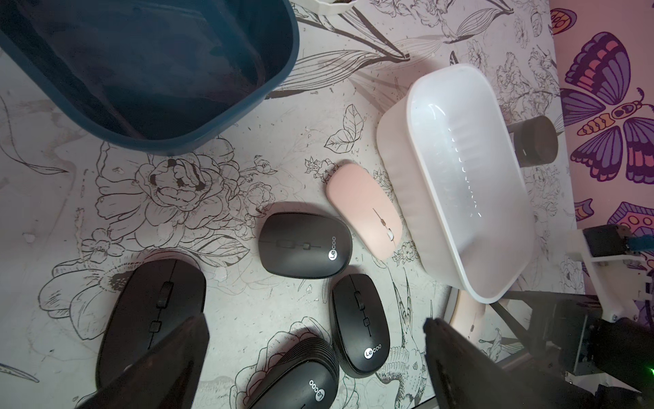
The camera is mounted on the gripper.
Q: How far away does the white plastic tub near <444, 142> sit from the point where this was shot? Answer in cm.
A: 33.5 cm
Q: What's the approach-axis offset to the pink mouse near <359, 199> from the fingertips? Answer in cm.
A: 15.9 cm
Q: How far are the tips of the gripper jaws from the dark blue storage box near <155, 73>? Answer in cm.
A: 22.9 cm
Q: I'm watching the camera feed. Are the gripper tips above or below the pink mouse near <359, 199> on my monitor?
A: below
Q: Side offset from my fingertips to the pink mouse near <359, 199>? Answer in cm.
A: 4.6 cm right
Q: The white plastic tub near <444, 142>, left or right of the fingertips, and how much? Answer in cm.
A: 18.7 cm right
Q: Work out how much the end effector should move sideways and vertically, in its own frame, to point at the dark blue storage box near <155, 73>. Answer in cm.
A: 13.7 cm left, 9.1 cm up
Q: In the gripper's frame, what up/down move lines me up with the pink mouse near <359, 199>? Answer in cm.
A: 2.2 cm down
